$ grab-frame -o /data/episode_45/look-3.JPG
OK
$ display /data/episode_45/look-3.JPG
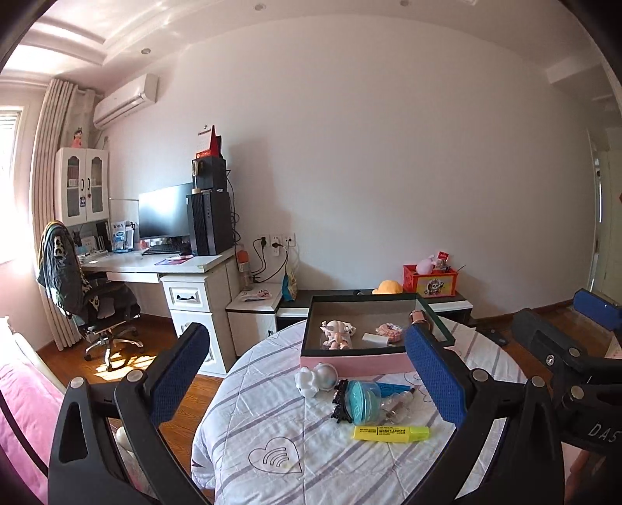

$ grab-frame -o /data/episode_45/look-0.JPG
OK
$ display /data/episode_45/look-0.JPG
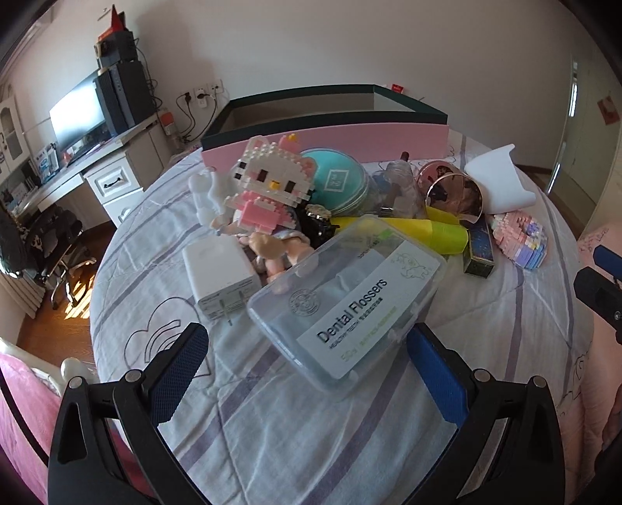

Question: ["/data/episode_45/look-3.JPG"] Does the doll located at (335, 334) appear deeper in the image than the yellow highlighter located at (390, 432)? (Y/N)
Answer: Y

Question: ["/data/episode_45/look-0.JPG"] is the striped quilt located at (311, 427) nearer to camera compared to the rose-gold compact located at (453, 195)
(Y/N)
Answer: Y

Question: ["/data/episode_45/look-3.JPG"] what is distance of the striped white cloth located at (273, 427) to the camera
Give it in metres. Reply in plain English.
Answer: That's 0.27 m.

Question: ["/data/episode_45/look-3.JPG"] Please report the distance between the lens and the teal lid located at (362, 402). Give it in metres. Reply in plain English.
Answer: Around 0.27 m.

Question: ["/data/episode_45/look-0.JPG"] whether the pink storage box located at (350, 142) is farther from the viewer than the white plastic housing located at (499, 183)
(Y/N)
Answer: Y

